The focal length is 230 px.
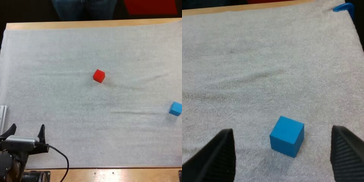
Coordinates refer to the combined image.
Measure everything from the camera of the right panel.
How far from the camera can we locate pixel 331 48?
0.513 m

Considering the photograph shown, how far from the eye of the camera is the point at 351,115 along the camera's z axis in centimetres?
39.0

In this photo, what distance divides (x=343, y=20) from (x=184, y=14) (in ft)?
1.454

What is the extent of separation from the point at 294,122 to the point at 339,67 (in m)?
0.188

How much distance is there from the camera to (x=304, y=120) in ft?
1.279

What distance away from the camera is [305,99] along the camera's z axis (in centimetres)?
42.1

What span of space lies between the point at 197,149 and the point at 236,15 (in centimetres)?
41.3

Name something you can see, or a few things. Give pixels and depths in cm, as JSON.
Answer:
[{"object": "blue cube", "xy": [287, 135], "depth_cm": 32.8}]

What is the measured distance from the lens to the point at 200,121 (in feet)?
1.338

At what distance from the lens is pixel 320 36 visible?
54.5cm

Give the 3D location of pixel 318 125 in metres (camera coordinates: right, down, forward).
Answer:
(0.075, 0.057, 0.381)

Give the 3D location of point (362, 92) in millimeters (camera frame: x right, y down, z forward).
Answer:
(160, 2, 422)

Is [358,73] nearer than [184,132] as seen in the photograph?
No

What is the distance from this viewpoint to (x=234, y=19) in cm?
63.8

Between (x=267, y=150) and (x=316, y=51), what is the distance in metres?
0.259

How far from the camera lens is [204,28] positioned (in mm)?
619

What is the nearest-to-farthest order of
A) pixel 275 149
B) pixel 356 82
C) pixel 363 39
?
pixel 275 149
pixel 356 82
pixel 363 39

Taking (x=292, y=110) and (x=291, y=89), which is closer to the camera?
(x=292, y=110)
